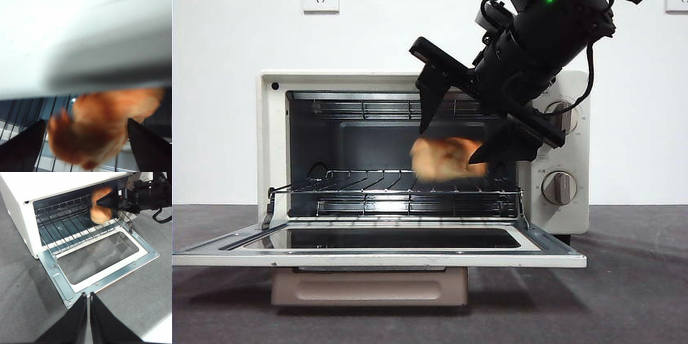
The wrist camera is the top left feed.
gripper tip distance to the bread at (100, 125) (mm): 13
